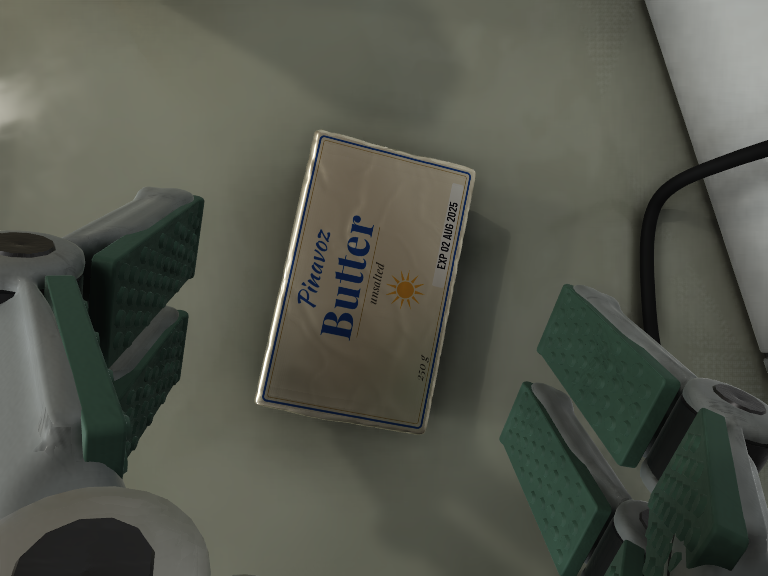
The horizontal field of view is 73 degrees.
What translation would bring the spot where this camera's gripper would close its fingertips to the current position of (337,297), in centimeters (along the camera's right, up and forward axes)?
(-1.3, 1.1, 5.4)

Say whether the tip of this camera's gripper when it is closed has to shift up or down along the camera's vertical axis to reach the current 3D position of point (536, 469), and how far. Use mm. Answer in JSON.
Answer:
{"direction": "down", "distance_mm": 30}

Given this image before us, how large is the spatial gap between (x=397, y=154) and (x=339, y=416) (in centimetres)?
9.5

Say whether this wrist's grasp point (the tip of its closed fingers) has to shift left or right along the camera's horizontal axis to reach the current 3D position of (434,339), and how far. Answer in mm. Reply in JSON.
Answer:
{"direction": "right", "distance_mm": 22}

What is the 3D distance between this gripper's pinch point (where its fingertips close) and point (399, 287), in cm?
6.0

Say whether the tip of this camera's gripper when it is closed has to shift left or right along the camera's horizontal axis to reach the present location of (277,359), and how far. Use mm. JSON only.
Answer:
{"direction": "left", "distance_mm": 33}

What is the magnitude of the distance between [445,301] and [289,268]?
0.186 feet

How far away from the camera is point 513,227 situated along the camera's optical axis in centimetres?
23.6

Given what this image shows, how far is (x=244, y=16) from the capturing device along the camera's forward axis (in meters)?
0.221

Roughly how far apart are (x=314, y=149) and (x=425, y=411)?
0.100 metres

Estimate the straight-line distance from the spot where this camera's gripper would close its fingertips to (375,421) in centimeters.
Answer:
6.2

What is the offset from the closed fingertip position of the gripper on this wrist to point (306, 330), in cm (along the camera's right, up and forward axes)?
(-2.3, 0.0, 5.2)

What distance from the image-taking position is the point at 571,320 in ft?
0.416

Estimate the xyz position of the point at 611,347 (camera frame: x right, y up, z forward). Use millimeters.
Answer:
(47, -12, 108)

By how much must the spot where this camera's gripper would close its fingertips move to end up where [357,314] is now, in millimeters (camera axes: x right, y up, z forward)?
(-6, 5, 55)

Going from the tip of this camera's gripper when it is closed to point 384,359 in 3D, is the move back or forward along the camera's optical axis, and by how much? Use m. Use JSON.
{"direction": "forward", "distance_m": 0.056}

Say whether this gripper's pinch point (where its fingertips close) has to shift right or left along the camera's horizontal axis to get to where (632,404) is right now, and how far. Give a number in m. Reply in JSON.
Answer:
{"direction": "right", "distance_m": 0.050}

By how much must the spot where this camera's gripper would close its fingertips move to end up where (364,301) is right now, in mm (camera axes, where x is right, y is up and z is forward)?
(-3, 10, 55)

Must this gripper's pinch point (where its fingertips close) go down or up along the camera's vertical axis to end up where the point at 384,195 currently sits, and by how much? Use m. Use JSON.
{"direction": "up", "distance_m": 0.048}

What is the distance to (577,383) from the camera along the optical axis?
0.390ft
